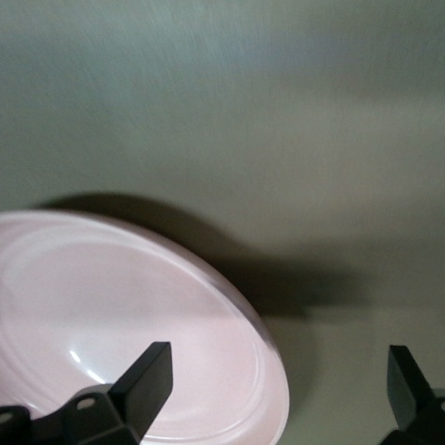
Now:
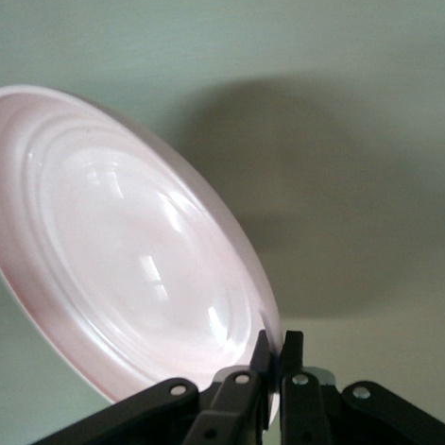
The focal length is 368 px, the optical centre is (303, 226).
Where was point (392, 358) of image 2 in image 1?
out of view
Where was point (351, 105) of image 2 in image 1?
out of view
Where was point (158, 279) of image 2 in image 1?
out of view
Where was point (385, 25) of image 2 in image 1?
out of view
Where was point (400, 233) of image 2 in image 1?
out of view
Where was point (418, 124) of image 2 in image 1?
out of view
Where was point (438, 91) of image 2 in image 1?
out of view
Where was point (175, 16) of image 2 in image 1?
out of view
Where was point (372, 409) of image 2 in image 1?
on the gripper
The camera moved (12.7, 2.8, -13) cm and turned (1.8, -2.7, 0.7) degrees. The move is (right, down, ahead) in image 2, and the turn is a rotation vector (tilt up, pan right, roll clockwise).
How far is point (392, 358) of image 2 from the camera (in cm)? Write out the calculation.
Same point in image 1: out of view, so can't triangulate
Depth ≈ 33.1 cm
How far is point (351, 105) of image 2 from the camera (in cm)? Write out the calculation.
Same point in image 1: out of view, so can't triangulate
Depth ≈ 24.2 cm
